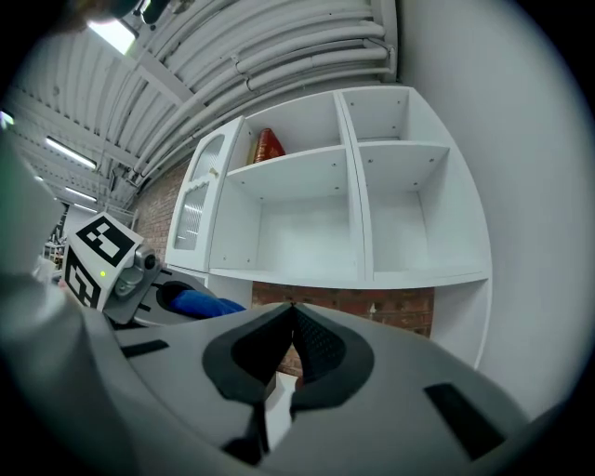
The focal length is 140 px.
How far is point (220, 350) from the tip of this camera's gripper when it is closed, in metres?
0.068

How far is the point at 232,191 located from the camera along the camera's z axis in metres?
0.460

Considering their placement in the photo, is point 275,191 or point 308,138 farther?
point 308,138

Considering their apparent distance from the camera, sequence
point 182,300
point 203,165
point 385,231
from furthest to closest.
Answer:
1. point 203,165
2. point 385,231
3. point 182,300

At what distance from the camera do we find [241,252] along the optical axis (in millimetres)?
501

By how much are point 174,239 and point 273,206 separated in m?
0.436

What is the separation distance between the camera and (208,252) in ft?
1.201

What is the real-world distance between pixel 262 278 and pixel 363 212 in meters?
0.255

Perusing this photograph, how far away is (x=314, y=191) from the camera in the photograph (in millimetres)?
511

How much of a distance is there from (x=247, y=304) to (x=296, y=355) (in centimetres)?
30.6

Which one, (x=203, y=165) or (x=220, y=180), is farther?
(x=203, y=165)

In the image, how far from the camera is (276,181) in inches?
18.19

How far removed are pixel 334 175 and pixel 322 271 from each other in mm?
331

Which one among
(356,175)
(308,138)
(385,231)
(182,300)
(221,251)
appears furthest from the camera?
(308,138)

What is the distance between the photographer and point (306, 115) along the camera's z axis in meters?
0.476

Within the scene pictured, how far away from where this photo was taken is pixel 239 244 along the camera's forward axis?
49.1 cm

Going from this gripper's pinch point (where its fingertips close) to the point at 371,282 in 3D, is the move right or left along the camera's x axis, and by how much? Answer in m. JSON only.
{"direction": "right", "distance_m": 0.140}

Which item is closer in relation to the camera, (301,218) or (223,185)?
(223,185)

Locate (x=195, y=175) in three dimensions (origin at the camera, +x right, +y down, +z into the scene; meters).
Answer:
(-0.441, -0.263, 0.504)

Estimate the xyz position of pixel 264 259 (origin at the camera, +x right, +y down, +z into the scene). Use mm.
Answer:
(-139, 102, 584)

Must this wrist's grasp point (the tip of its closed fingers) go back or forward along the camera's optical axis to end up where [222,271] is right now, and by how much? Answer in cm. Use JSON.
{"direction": "forward", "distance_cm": 23.9}

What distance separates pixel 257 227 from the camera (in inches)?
23.86

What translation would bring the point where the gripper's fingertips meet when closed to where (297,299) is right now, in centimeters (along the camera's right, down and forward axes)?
(1.0, 21.6, 45.2)

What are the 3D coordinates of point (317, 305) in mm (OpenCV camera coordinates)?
(81, 280, 528)

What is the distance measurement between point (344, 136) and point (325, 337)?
0.413m

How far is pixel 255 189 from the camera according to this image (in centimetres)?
50.9

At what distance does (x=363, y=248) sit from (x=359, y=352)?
0.225 m
